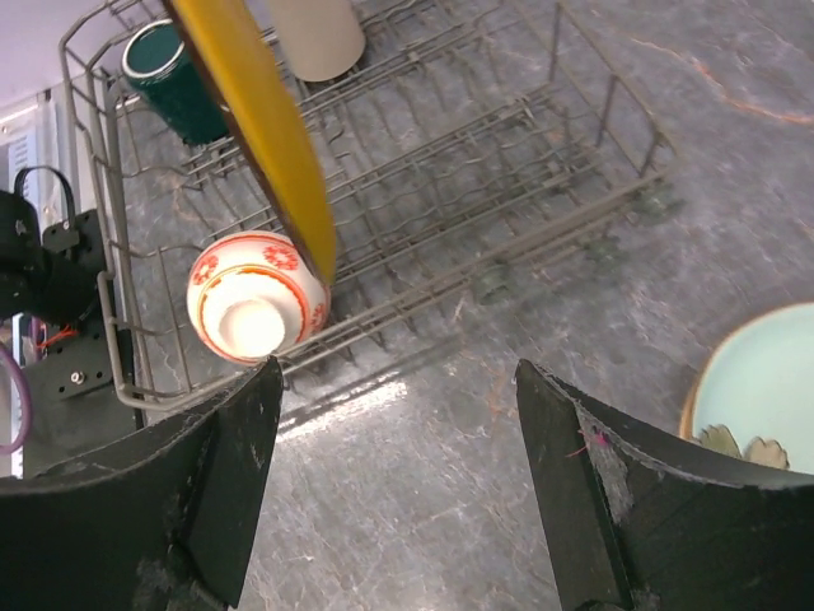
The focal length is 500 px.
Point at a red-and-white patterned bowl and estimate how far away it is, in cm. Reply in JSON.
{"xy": [256, 302], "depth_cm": 35.2}
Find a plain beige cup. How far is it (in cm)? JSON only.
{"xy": [321, 35], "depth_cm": 48.0}
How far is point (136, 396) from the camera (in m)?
0.456
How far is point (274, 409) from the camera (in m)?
0.141
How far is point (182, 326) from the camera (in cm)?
47.1
